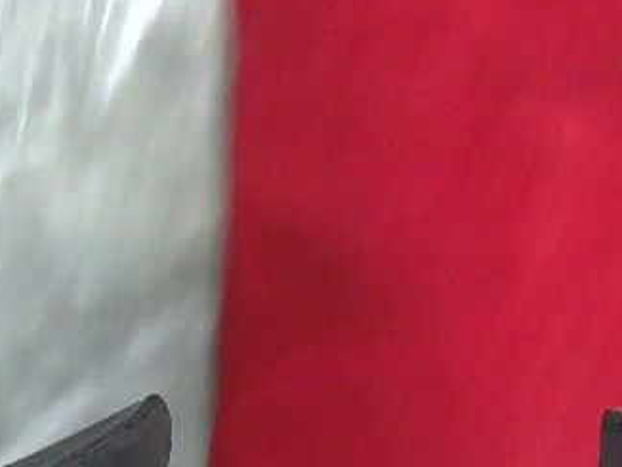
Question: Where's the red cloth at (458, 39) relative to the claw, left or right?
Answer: Easy: right.

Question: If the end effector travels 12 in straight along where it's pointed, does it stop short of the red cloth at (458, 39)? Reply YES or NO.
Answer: NO

